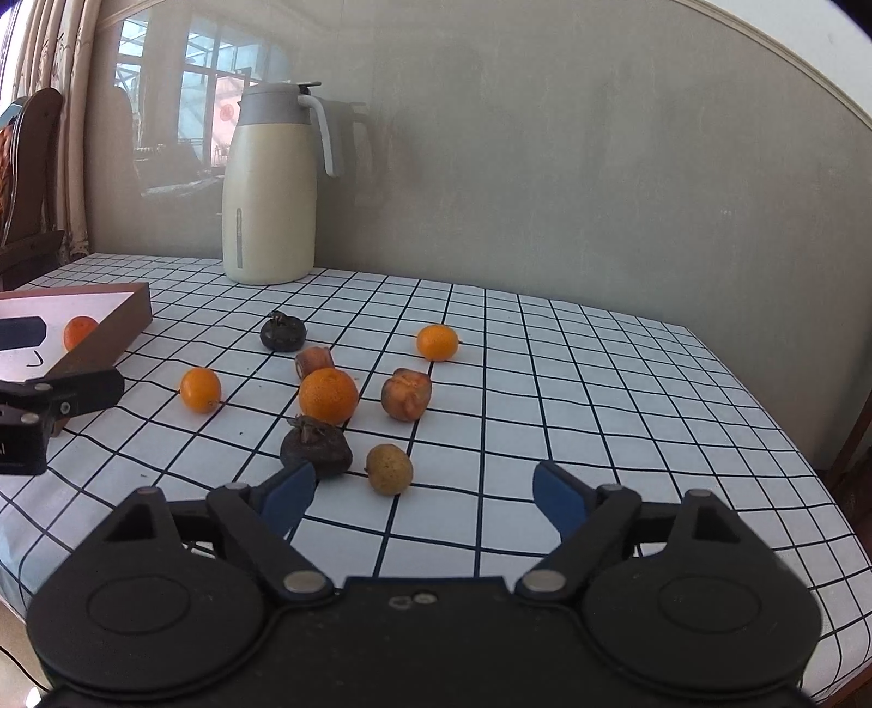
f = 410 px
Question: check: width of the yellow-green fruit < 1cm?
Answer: No

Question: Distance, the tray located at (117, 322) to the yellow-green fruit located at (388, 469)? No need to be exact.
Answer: Straight line: 30cm.

